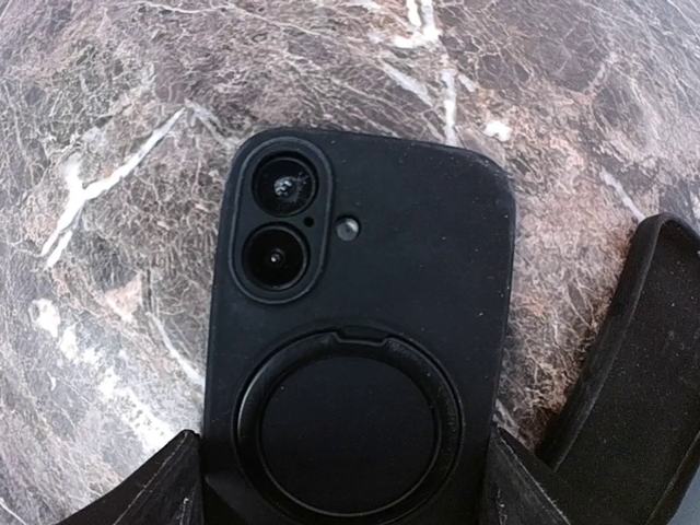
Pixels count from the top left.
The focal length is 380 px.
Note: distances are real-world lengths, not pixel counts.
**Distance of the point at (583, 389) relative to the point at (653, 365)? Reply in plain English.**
roughly 31 millimeters

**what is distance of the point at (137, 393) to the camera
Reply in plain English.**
I'd say 97 millimeters.

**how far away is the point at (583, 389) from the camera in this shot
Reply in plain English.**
Looks like 93 millimeters.

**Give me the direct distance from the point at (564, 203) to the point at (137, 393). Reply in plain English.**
About 143 millimeters, straight-line.

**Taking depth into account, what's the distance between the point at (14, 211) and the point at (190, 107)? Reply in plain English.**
Estimated: 81 millimeters.

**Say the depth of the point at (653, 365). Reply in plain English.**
Roughly 91 millimeters.

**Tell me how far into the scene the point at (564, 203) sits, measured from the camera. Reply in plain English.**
Around 101 millimeters.

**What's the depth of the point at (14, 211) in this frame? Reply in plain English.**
Somewhere near 103 millimeters.

